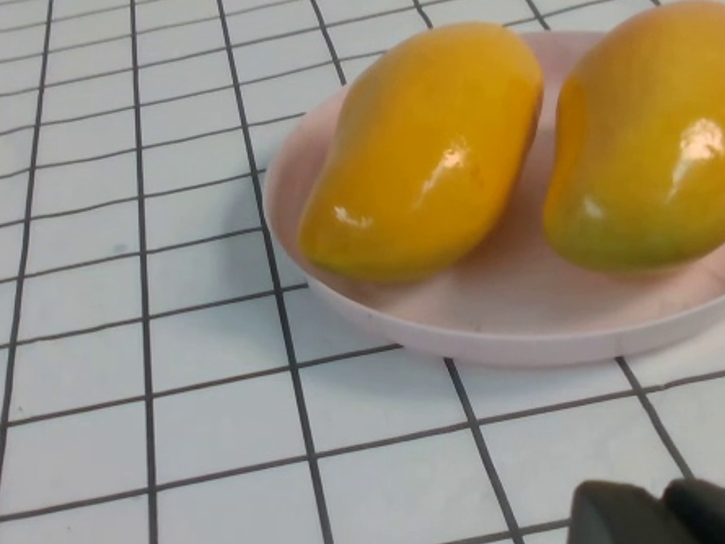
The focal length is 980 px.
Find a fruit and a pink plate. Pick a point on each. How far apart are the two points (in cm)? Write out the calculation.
Fruit: pixel (434, 131), depth ≈ 30.2 cm
Pink plate: pixel (514, 305), depth ≈ 31.6 cm
Difference in the image plane ≈ 6.0 cm
Depth difference = 31.6 - 30.2 = 1.4 cm
Total distance = √(difference in the image plane² + depth difference²) = √(6.0² + 1.4²) = 6.2 cm
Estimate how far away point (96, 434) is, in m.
0.309
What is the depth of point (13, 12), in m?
0.562
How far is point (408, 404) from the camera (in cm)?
29.4
